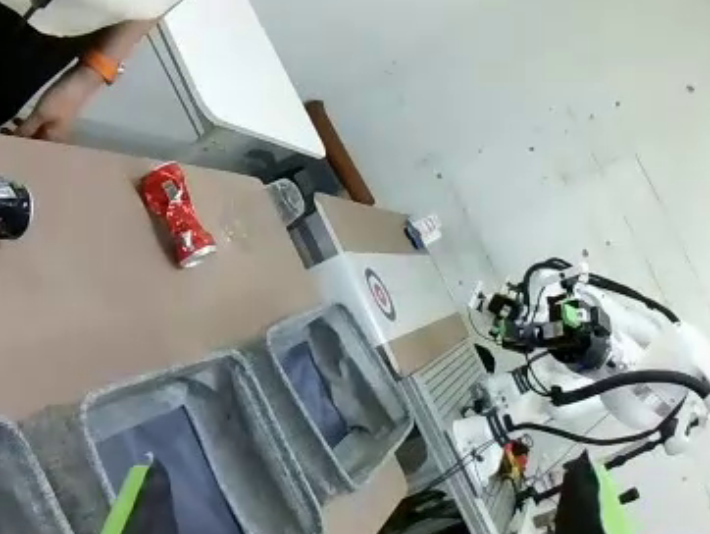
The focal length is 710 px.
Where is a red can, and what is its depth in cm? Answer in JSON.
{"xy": [161, 191], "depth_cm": 84.0}
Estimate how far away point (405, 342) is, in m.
2.15
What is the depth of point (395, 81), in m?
3.76
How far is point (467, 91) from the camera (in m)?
3.64
